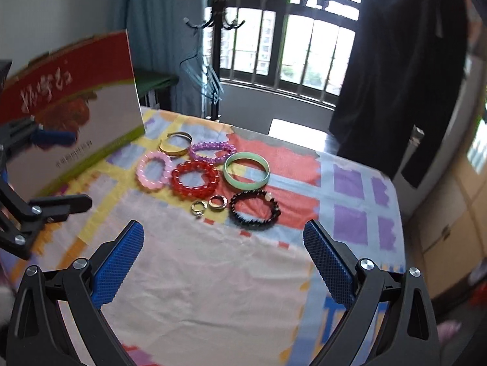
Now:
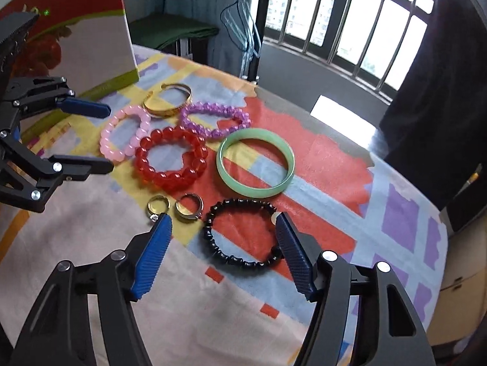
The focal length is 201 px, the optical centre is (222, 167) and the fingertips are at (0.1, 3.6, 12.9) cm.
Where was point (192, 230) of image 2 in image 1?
[224, 214]
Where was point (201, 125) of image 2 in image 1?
[207, 157]
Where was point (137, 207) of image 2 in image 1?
[185, 211]
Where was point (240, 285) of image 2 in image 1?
[261, 235]
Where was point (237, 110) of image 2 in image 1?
[225, 143]
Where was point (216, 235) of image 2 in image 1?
[239, 213]
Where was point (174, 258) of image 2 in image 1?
[219, 231]
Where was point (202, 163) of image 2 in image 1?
[217, 178]
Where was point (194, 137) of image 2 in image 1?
[206, 164]
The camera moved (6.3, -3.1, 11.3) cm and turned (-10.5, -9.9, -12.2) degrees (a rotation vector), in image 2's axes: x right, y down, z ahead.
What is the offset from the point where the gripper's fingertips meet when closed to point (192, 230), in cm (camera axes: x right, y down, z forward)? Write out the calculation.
Same point in image 1: (224, 214)
Lens distortion: small
Without the rotation = (224, 214) rotated by (10.5, 9.9, 12.2) degrees = (252, 180)
Parallax in x = 252 - 192 = 60 px
Pixels from centre = 252 - 222 = 30 px
Depth = (focal length * move right - pixels from centre * move ahead) / parallax = (201 * 6.3 - 30 * 11.3) / 60 = (1266.3 - 339) / 60 = 927.3 / 60 = 15.5 cm
Right of the camera ~ -2.4 cm
Down from the camera ~ 5.0 cm
Offset = (right, down, depth) - fingertips = (-2.4, 5.0, 15.5) - (0.1, 3.6, 12.9) = (-2.5, 1.4, 2.6) cm
Between the fingers? no
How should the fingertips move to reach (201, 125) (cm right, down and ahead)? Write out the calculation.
Same point in image 1: (207, 157)
Lens distortion: small
Without the rotation = (207, 157) rotated by (10.5, 9.9, 12.2) degrees = (248, 120)
Parallax in x = 248 - 201 = 47 px
Pixels from centre = 248 - 222 = 26 px
Depth = (focal length * move right - pixels from centre * move ahead) / parallax = (201 * 6.3 - 26 * 11.3) / 47 = (1266.3 - 293.8) / 47 = 972.5 / 47 = 20.7 cm
Right of the camera = (x - centre x) * depth / focal length = (201 - 222) * 20.7 / 201 = -2.2 cm
Down from the camera = (y - centre y) * depth / focal length = (125 - 167) * 20.7 / 201 = -4.3 cm
Offset = (right, down, depth) - fingertips = (-2.2, -4.3, 20.7) - (0.1, 3.6, 12.9) = (-2.3, -7.9, 7.8) cm
Between the fingers? no
